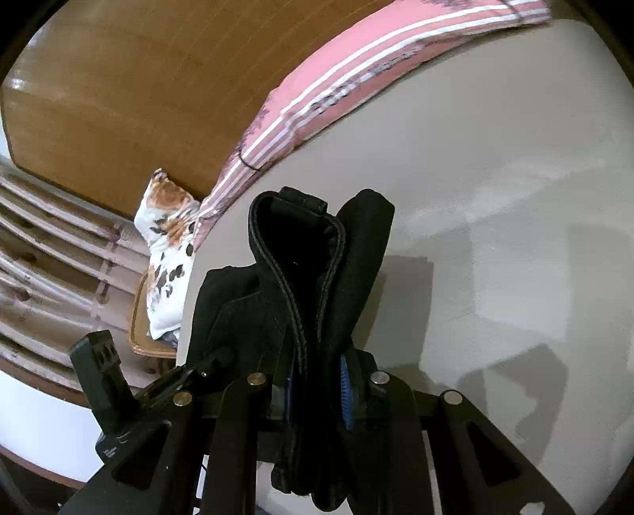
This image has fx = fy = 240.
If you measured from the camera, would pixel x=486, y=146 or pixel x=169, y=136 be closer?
pixel x=486, y=146
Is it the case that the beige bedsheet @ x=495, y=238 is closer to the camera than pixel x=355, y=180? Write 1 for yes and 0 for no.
1
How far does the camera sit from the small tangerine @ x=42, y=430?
I can't spot any small tangerine.
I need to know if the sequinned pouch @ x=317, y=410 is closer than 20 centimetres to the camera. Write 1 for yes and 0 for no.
This photo doesn't show any sequinned pouch.
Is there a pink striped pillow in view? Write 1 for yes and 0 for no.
1
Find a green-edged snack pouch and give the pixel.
I don't see any green-edged snack pouch in this image.
